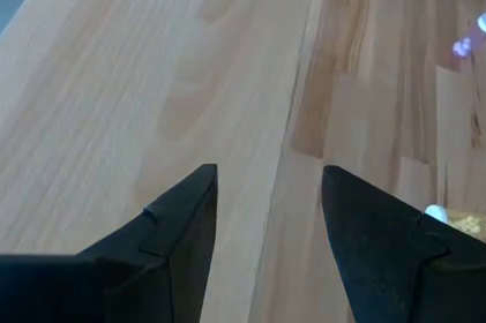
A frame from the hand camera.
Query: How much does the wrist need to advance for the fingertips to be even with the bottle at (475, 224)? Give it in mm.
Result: 236 mm
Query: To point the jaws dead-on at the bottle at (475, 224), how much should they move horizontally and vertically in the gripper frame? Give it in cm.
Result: Right: 23.6 cm and down: 18.5 cm
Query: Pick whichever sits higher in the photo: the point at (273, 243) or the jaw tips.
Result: The jaw tips
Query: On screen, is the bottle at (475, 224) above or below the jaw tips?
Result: Below
